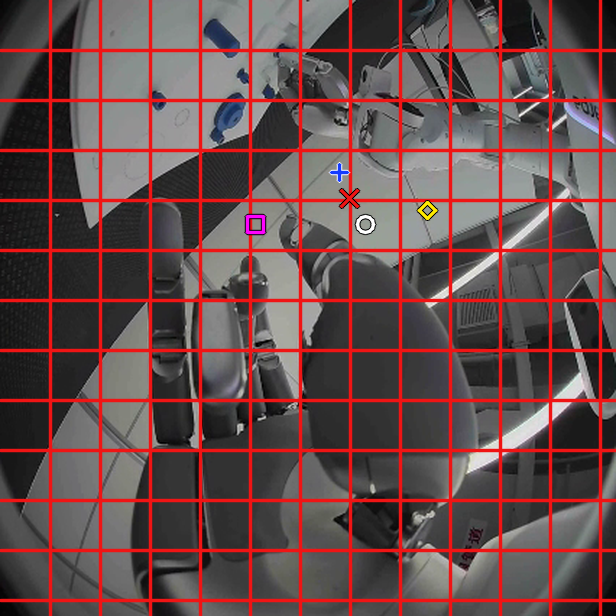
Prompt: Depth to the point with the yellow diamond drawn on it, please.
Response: Approx. 1.41 metres.

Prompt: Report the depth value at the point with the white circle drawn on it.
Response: Approx. 1.66 metres.

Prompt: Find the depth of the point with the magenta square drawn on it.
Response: Approx. 1.71 metres.

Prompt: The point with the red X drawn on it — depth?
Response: Approx. 1.62 metres.

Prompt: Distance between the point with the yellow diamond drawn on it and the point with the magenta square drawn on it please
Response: Approx. 1.53 metres.

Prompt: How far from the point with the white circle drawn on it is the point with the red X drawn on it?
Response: Approx. 0.23 metres.

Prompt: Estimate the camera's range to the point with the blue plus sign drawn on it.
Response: Approx. 1.56 metres.

